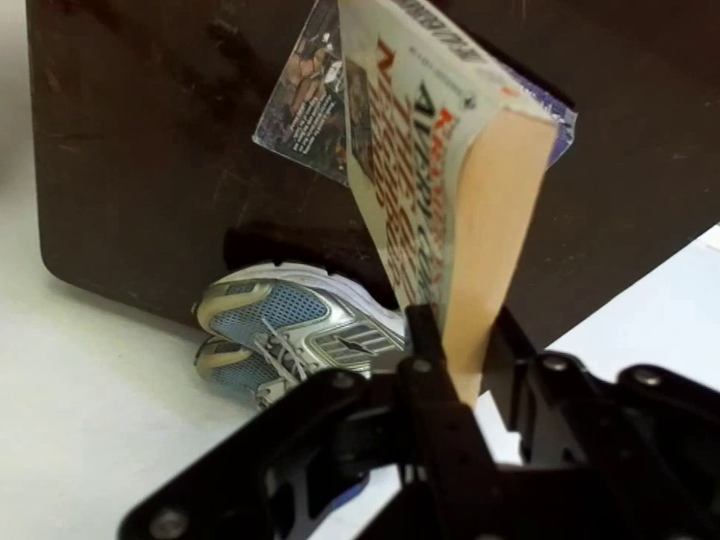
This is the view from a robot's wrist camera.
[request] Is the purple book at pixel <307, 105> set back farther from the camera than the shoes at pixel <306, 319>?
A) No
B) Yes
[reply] A
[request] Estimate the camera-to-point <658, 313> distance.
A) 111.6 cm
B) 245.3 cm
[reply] A
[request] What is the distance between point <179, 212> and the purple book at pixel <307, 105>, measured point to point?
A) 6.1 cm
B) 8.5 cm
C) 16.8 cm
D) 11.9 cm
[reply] C
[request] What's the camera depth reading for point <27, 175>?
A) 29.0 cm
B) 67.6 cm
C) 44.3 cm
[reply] B
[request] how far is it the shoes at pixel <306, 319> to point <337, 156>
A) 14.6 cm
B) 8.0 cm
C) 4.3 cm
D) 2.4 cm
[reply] A
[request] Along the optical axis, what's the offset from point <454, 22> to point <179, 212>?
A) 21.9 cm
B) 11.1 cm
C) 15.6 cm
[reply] C
